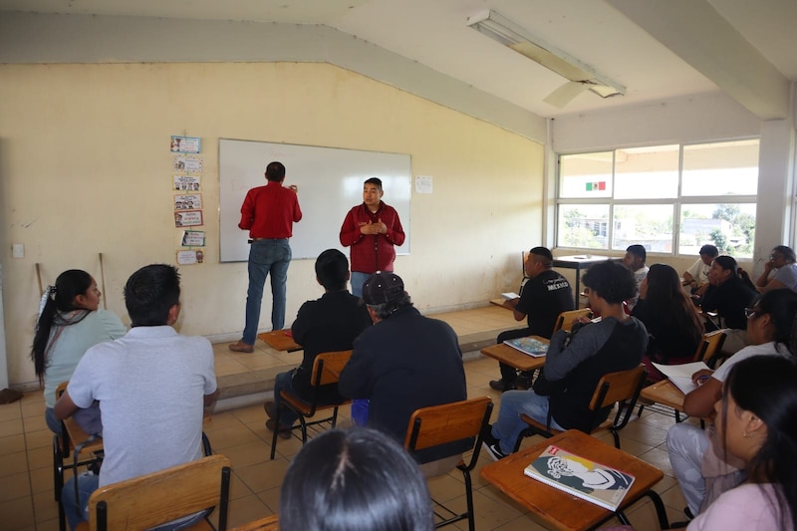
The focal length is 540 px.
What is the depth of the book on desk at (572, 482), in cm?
158.8
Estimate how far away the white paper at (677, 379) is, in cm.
251.0
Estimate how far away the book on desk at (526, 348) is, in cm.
317.8
